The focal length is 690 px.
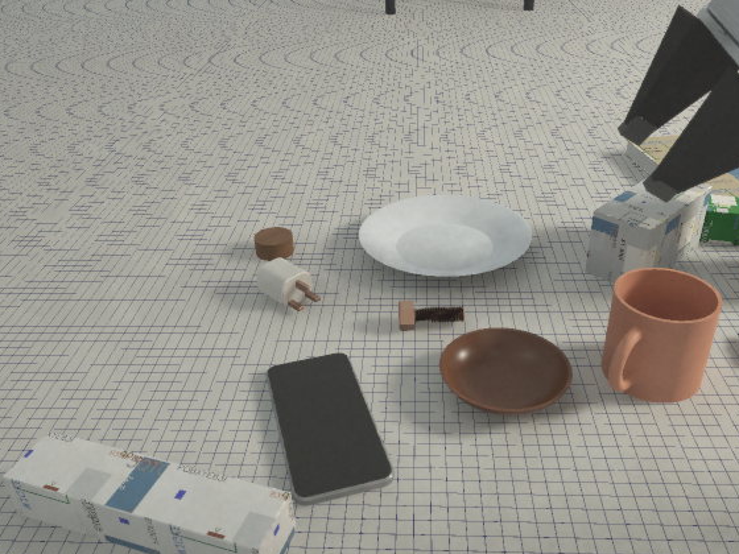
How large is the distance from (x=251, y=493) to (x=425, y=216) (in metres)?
0.465

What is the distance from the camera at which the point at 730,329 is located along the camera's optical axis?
63.3 centimetres

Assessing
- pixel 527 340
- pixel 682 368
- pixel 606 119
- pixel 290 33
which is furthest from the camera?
pixel 290 33

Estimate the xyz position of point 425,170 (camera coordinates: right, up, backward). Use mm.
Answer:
(80, 151, -974)

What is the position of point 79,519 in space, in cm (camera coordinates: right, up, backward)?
(-19.3, -16.2, -46.2)

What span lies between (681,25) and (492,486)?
31.9cm

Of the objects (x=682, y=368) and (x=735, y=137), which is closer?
(x=735, y=137)

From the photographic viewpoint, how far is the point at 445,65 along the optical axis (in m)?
1.441

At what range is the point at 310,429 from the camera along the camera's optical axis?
536mm

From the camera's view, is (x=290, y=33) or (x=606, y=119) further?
(x=290, y=33)

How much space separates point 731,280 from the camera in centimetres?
70.2

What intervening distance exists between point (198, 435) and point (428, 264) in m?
0.315

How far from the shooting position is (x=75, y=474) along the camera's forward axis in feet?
1.532

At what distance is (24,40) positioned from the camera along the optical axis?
182.2cm

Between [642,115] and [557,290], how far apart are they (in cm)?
33.3

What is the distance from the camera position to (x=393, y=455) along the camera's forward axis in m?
0.519

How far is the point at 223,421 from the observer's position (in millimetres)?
559
